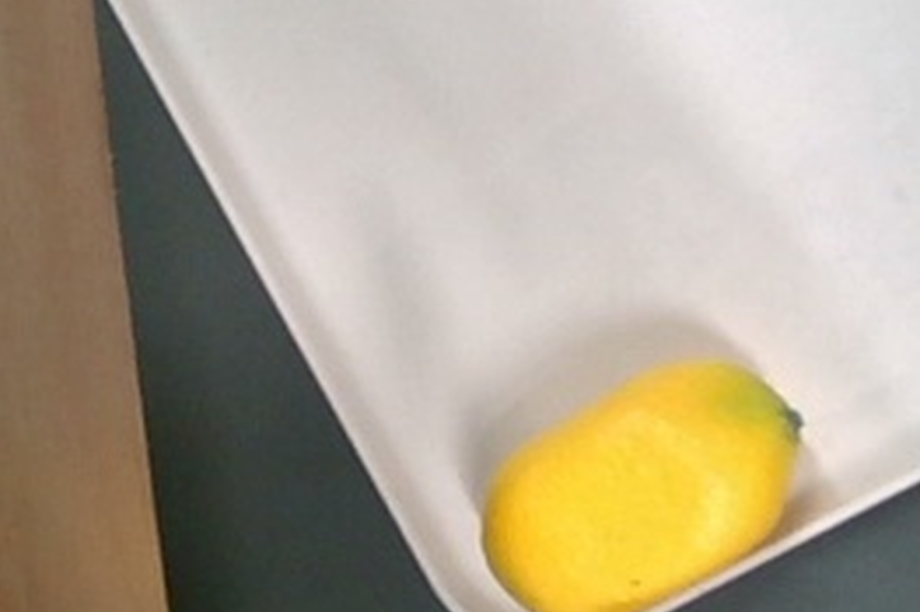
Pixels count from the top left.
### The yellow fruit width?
0.048 m

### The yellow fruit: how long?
0.079 m

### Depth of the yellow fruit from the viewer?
0.309 m

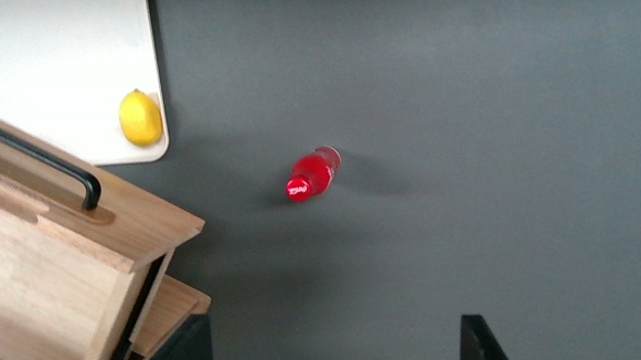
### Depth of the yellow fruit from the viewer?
0.610 m

